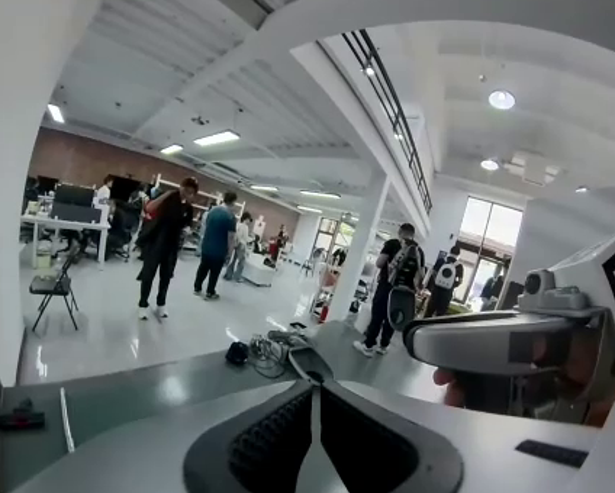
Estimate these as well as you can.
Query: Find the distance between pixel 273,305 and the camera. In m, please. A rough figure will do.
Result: approximately 3.9 m
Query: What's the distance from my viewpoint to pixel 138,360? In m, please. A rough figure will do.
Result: approximately 1.5 m
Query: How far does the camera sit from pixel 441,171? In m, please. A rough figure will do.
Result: approximately 6.9 m
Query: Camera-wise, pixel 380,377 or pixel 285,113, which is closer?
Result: pixel 380,377
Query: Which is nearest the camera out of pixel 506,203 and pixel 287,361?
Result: pixel 287,361
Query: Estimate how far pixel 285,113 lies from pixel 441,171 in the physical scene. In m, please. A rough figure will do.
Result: approximately 6.5 m
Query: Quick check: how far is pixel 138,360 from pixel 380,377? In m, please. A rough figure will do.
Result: approximately 2.3 m
